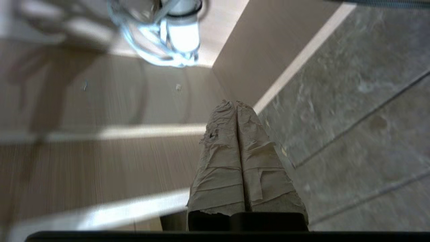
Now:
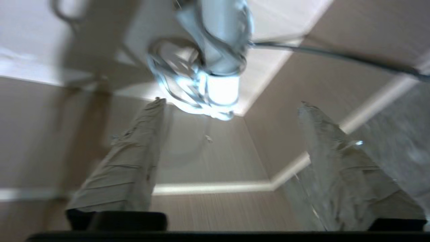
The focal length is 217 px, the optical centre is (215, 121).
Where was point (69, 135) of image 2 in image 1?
[36, 86]
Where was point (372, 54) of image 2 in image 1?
out of view
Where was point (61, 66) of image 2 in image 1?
[15, 17]
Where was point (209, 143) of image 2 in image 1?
[180, 92]
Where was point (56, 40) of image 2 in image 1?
out of view
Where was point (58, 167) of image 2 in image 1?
[30, 115]
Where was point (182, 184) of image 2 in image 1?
[155, 127]
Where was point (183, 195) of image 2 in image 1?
[158, 137]
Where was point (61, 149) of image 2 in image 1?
[30, 98]
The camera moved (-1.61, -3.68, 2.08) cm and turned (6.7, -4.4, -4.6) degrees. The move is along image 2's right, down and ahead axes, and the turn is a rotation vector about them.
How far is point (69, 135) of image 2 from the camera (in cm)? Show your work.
Match in image 1: (36, 86)
Lens distortion: small
Without the rotation = (36, 86) rotated by (-6.7, 4.4, 4.6) degrees = (67, 100)
Shift in y = 100 - 135 = -35 px
Pixels from centre = 100 - 121 = -21 px
Depth = (focal length · move down - pixels from centre · move ahead) / shift = (217 · (-3.68) - (-21) · 2.08) / (-35) = (-798.56 - (-43.68)) / (-35) = -754.88 / (-35) = 21.6 cm
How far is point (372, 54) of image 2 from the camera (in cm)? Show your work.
Match in image 1: out of view, so can't triangulate
Depth by eye ≈ 17.4 cm
